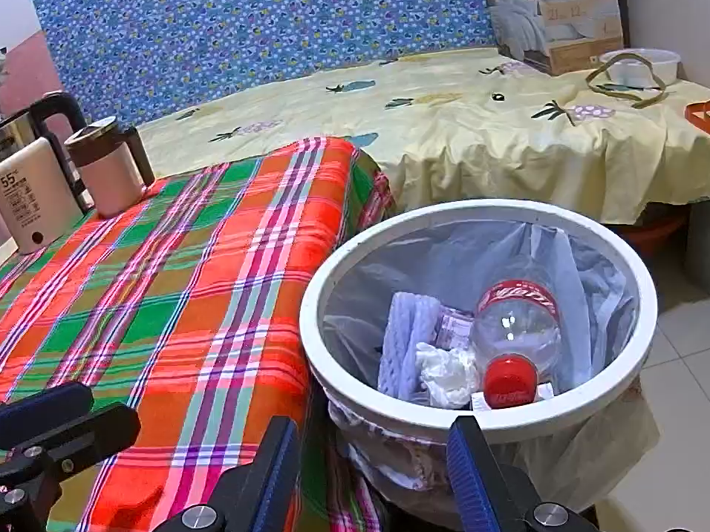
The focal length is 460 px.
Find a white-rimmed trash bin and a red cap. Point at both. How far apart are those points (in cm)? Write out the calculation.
White-rimmed trash bin: at (575, 441), depth ~ 24.4 cm
Red cap: at (509, 381), depth ~ 23.6 cm
Gap in the image plane ~ 6.1 cm
Depth gap = 24.4 - 23.6 = 0.8 cm
Distance = sqrt(gap in the image plane**2 + depth gap**2) = sqrt(6.1**2 + 0.8**2) = 6.2 cm
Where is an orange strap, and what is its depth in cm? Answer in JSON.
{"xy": [699, 110], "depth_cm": 66.9}
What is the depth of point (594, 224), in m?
0.324
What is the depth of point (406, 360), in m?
0.341
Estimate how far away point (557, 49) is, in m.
1.071
